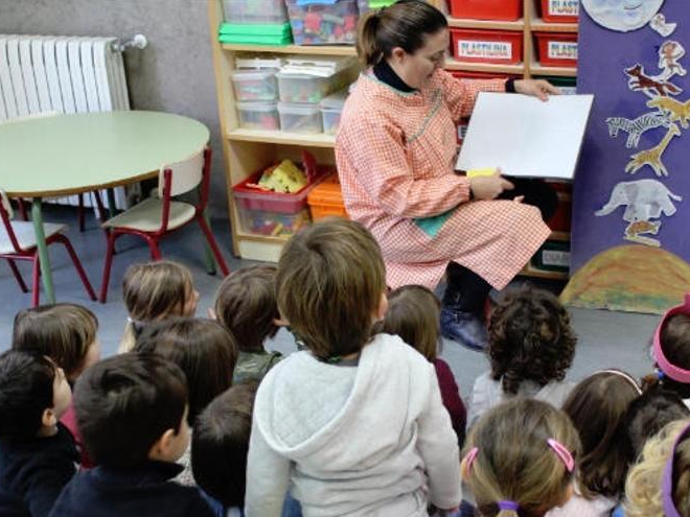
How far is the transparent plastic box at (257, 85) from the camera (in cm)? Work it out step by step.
Edge pixels: (232, 85), (277, 86)
Physical size ≈ 17.4 cm
Size in the image = √((277 - 232)² + (86 - 85)²) = 45 px
Focal length ≈ 960 px
Depth = focal length × physical size / size in the image = 960 × 17.4 / 45 = 371.2 cm
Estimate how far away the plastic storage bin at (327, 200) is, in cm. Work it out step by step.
Edge pixels: (331, 174), (341, 217)
Physical size ≈ 17.2 cm
Size in the image = √((341 - 331)² + (217 - 174)²) = 44 px
Depth = focal length × physical size / size in the image = 960 × 17.2 / 44 = 375.3 cm
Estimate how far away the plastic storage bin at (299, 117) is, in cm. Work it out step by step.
Edge pixels: (278, 116), (322, 119)
Physical size ≈ 16.9 cm
Size in the image = √((322 - 278)² + (119 - 116)²) = 44 px
Depth = focal length × physical size / size in the image = 960 × 16.9 / 44 = 368.7 cm
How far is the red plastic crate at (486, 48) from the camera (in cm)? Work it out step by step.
Edge pixels: (450, 45), (522, 48)
Physical size ≈ 24.7 cm
Size in the image = √((522 - 450)² + (48 - 45)²) = 72 px
Depth = focal length × physical size / size in the image = 960 × 24.7 / 72 = 329.3 cm
